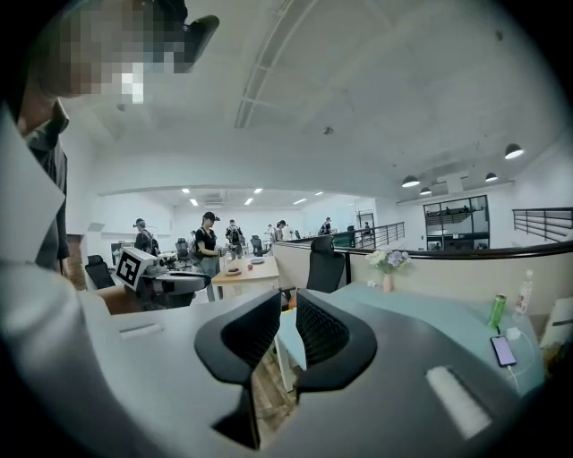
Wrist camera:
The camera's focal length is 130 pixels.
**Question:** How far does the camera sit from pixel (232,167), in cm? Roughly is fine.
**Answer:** 231 cm

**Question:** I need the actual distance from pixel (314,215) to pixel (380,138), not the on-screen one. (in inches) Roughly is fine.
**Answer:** 152 in

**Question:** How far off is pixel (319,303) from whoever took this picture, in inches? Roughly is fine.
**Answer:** 3 in

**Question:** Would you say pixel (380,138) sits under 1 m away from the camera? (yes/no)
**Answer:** no

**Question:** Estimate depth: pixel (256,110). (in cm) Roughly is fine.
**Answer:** 205 cm

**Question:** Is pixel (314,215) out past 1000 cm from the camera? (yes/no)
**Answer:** no

